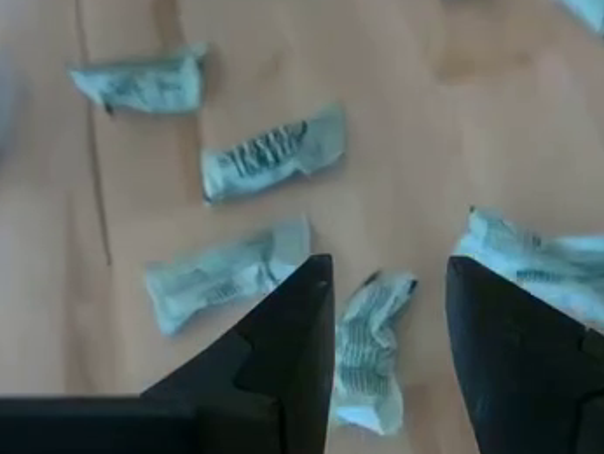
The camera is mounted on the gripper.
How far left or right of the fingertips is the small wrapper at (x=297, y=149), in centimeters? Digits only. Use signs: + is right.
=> -2.5
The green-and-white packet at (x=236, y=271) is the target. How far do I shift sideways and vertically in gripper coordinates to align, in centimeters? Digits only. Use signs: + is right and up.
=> -4.4, -3.5
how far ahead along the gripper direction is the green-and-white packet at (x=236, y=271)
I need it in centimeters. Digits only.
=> 6.7
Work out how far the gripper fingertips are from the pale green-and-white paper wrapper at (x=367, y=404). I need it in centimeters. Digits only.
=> 7.1
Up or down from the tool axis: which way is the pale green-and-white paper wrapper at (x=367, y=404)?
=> down
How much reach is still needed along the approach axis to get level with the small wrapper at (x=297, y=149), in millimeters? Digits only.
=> 87
